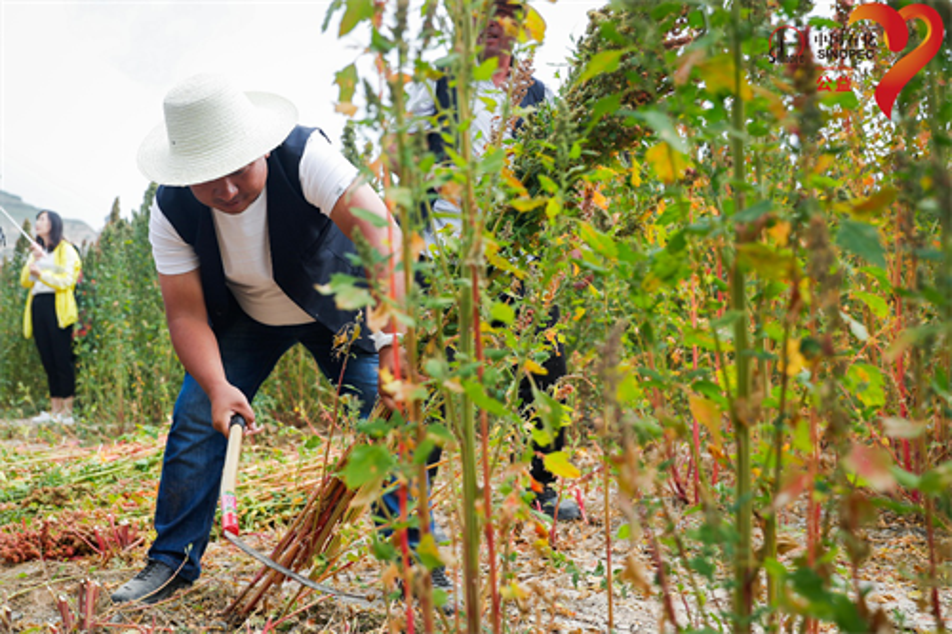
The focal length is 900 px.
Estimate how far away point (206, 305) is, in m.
2.367
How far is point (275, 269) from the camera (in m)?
2.266
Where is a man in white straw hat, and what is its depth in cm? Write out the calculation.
Location: (246, 284)
Edge pixels: (193, 581), (277, 98)
Apparent span = sqrt((277 - 193)**2 + (581 - 98)**2) = 490 px
True span ~ 123.2 cm
Distance = focal length * true span / apparent span = 900 * 123.2 / 490 = 226.3 cm
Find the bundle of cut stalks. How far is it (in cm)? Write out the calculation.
Location: (311, 532)
Edge pixels: (242, 617), (385, 410)
Apparent span = sqrt((385 - 242)**2 + (617 - 410)**2) = 252 px
True span ~ 54.7 cm
Distance = focal length * true span / apparent span = 900 * 54.7 / 252 = 195.4 cm
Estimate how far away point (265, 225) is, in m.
2.261
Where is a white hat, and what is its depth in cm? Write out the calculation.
Location: (212, 132)
Edge pixels: (139, 158), (292, 103)
Apparent span = sqrt((292 - 139)**2 + (158 - 103)**2) = 163 px
True span ~ 37.9 cm
Distance = focal length * true span / apparent span = 900 * 37.9 / 163 = 209.3 cm
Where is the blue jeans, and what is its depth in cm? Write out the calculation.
Location: (210, 446)
Edge pixels: (149, 556), (315, 324)
Apparent span = sqrt((315 - 149)**2 + (556 - 324)**2) = 285 px
True span ~ 72.9 cm
Distance = focal length * true span / apparent span = 900 * 72.9 / 285 = 230.2 cm
